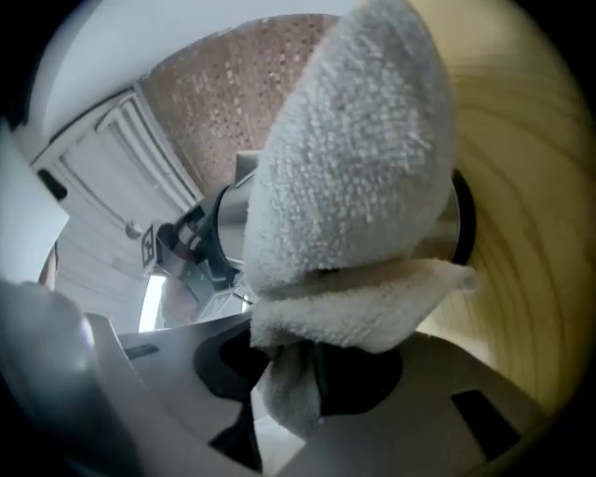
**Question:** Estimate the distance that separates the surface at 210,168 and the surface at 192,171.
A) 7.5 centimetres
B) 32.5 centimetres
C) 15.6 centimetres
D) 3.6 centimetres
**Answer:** B

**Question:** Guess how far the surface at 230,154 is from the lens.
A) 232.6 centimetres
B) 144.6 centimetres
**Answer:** B

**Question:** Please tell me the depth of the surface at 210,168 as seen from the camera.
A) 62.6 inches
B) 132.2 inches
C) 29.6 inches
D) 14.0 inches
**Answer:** A

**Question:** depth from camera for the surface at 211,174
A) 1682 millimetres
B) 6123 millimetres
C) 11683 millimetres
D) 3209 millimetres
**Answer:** A

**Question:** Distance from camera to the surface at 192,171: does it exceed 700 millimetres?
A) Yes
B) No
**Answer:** A

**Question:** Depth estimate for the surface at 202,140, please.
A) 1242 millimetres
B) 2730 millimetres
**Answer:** A

